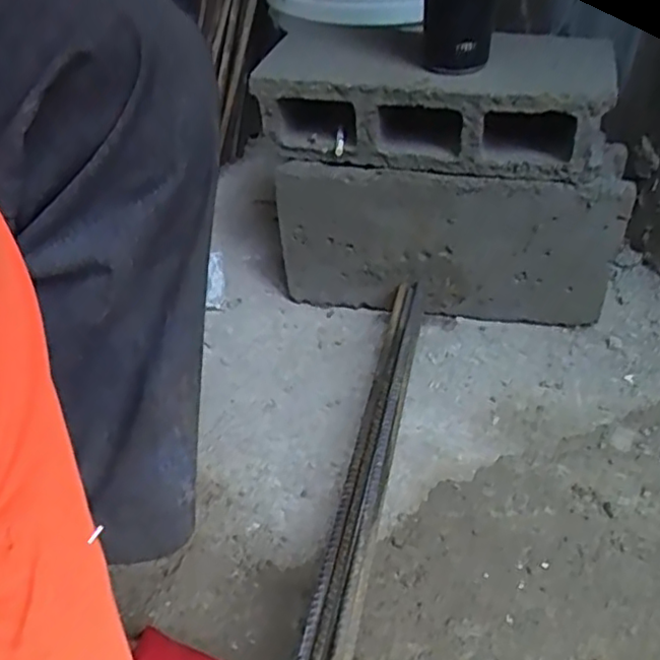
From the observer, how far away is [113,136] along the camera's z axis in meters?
0.279

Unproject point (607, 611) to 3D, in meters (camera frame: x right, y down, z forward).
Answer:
(0.242, 0.245, 0.581)

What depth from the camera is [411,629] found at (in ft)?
1.893

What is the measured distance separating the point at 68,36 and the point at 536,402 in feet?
2.107

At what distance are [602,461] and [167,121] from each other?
0.587 metres

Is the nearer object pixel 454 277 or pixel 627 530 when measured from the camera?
pixel 627 530

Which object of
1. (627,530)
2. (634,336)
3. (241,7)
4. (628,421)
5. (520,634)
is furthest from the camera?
(241,7)

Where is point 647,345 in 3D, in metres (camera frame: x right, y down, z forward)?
(0.391, 0.019, 0.823)

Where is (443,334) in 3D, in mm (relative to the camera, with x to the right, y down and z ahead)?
(149, 6, 878)

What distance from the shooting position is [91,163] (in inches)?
11.13

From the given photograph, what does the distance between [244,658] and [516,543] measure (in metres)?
0.269

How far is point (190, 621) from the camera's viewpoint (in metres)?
0.586

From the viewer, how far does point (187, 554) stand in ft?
2.068

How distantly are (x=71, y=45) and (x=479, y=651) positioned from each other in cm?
53.7

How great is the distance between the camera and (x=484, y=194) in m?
0.776

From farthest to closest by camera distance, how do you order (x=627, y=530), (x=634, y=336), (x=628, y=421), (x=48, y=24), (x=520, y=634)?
1. (x=634, y=336)
2. (x=628, y=421)
3. (x=627, y=530)
4. (x=520, y=634)
5. (x=48, y=24)

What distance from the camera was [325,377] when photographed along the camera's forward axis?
821 mm

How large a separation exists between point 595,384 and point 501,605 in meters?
0.308

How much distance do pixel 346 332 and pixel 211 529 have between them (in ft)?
1.066

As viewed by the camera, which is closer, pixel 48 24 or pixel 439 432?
pixel 48 24

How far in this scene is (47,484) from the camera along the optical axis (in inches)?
9.96

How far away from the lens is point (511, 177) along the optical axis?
30.22 inches

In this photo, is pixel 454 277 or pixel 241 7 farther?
pixel 241 7
